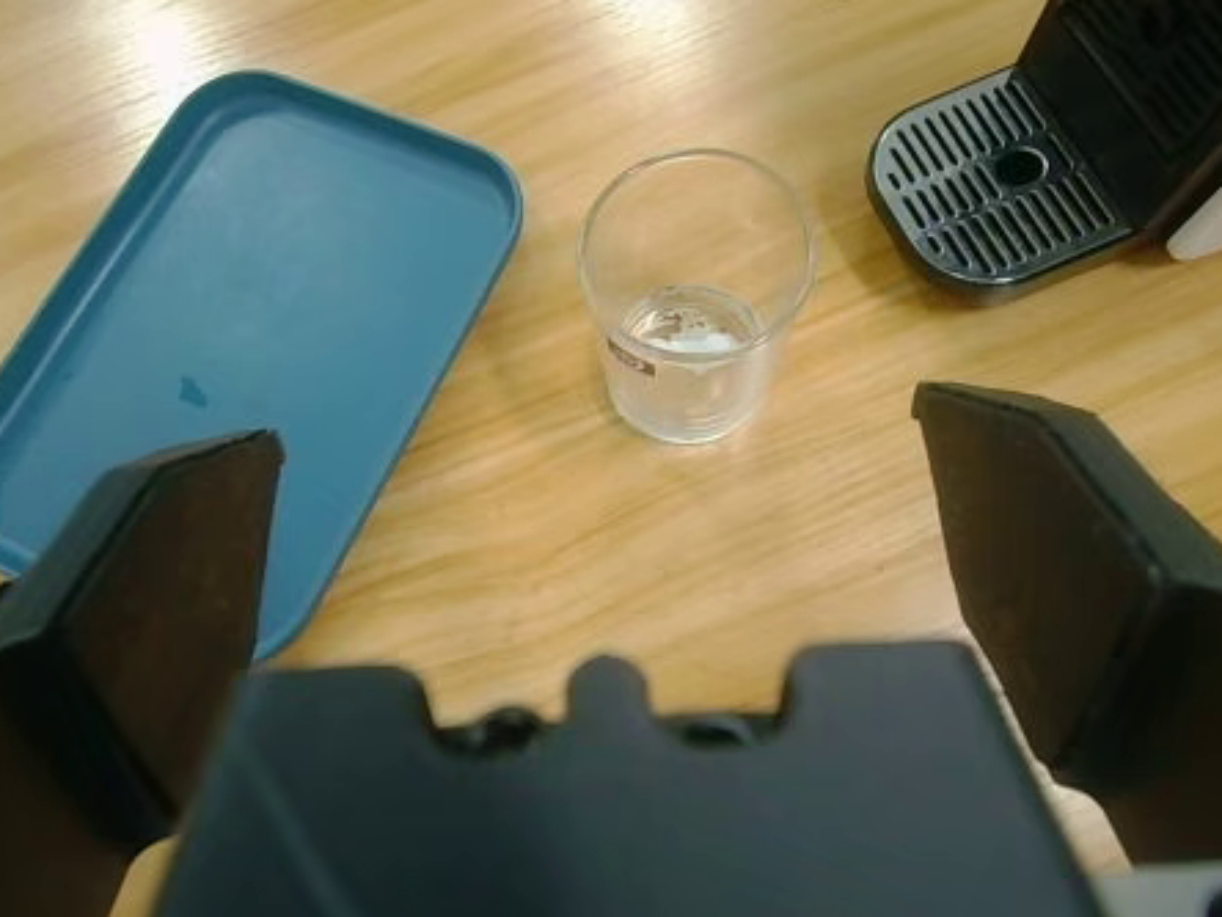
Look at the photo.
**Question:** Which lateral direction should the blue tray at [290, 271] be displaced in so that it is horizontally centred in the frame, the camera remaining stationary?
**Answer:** Right

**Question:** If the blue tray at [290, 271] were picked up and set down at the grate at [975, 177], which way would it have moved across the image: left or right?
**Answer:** Right

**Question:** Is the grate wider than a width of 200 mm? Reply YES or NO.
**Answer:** NO

